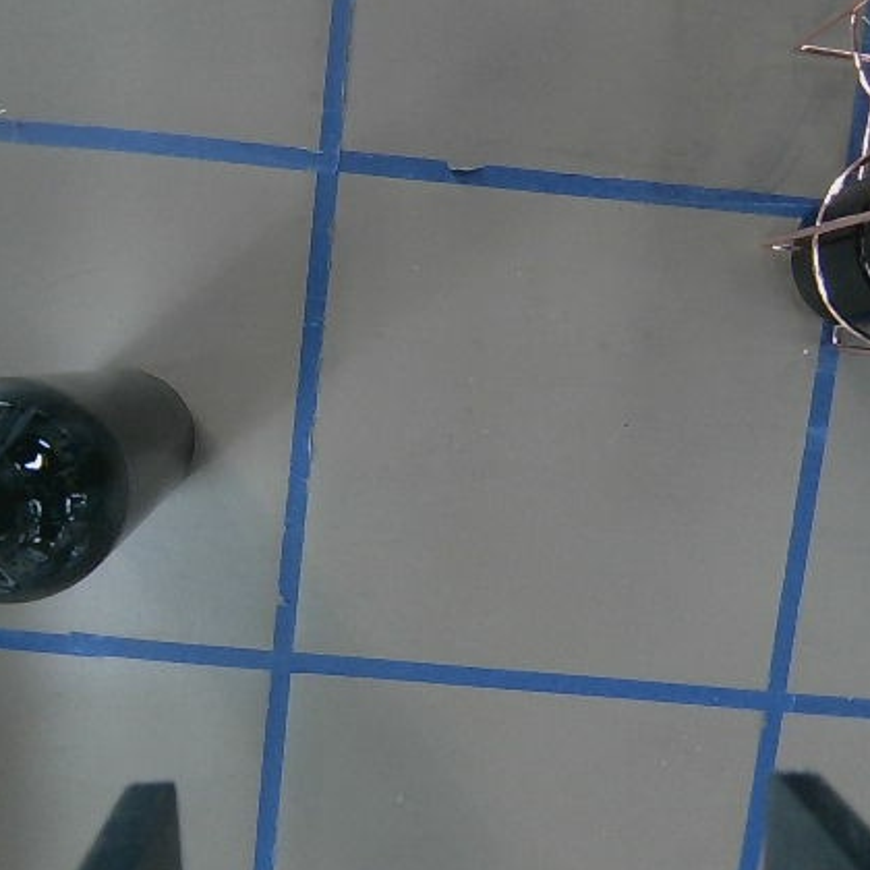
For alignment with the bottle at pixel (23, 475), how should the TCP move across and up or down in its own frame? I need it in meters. left 0.120 m, up 0.038 m
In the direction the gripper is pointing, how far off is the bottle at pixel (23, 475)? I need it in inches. about 4.8 in
